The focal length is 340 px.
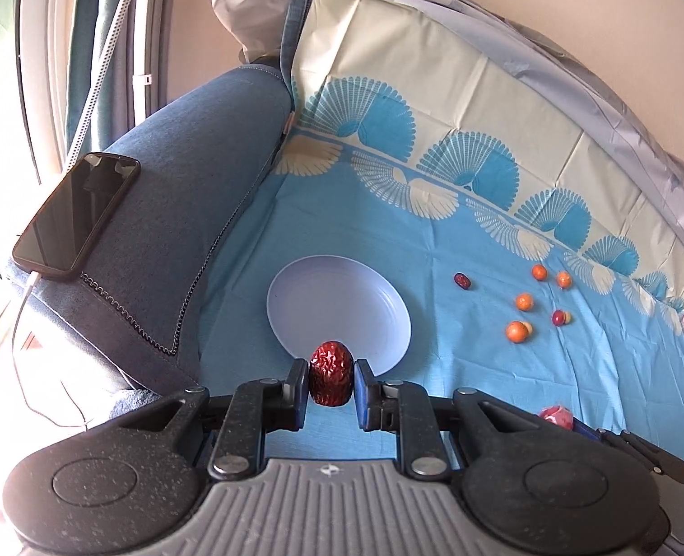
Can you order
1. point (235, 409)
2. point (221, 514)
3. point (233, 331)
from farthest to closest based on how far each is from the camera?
point (233, 331) > point (235, 409) > point (221, 514)

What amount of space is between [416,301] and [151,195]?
0.417 meters

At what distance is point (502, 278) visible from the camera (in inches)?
25.58

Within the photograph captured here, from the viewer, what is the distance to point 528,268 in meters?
0.704

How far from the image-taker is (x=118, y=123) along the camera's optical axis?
2.338 feet

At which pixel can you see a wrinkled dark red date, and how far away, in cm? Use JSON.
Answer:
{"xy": [331, 372], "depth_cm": 13.4}

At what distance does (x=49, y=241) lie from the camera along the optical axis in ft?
0.681

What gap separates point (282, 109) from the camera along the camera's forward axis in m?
0.624

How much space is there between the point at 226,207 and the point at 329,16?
1.663 ft

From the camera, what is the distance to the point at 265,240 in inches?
20.18

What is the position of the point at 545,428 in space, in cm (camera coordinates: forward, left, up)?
(6.7, -5.1, -3.7)

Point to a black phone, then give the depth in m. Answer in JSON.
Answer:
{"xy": [76, 214], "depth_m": 0.235}

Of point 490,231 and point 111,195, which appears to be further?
point 490,231

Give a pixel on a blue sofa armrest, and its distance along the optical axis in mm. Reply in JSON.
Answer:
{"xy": [198, 201], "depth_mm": 367}

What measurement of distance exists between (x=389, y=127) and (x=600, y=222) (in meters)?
0.695

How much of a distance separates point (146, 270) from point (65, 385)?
20.7cm

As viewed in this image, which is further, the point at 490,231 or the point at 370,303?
the point at 490,231

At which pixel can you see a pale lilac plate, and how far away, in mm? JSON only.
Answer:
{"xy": [333, 300], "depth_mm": 478}

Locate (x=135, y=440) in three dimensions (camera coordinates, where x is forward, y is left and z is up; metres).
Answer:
(0.059, 0.047, -0.037)

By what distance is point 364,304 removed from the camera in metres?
0.490

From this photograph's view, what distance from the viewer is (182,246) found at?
335mm
